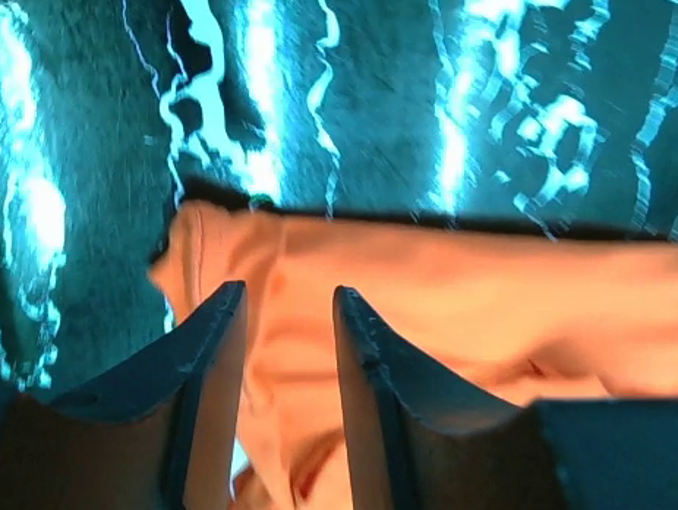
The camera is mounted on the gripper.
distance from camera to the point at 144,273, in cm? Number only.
19.7
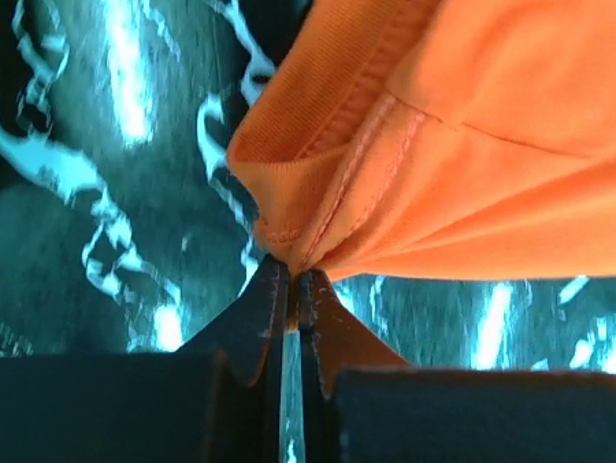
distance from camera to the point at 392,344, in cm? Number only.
19.8
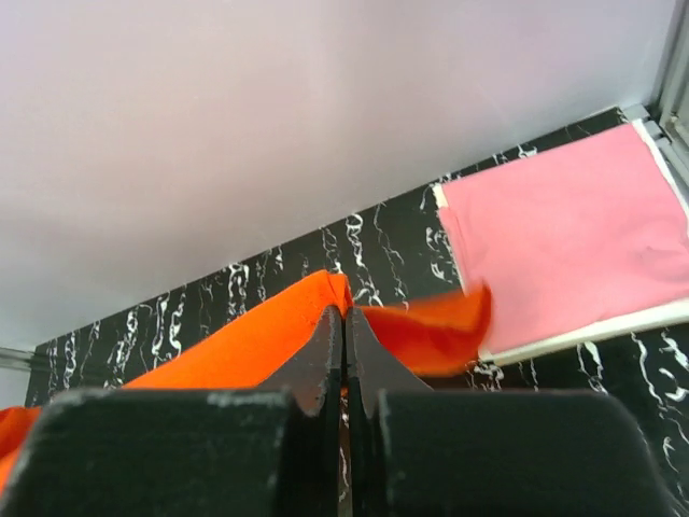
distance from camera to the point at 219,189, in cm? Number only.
53.9
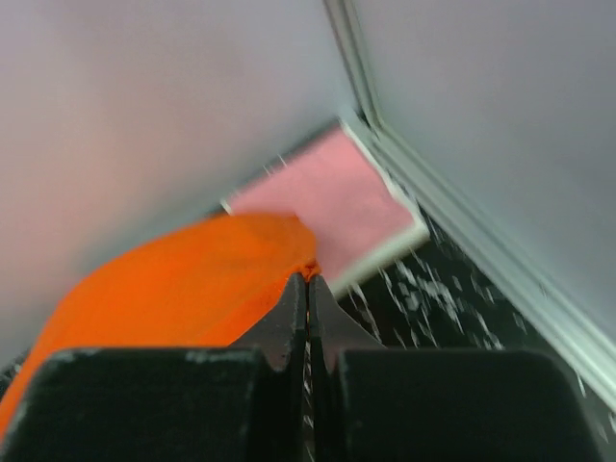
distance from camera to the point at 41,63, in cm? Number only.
38.3
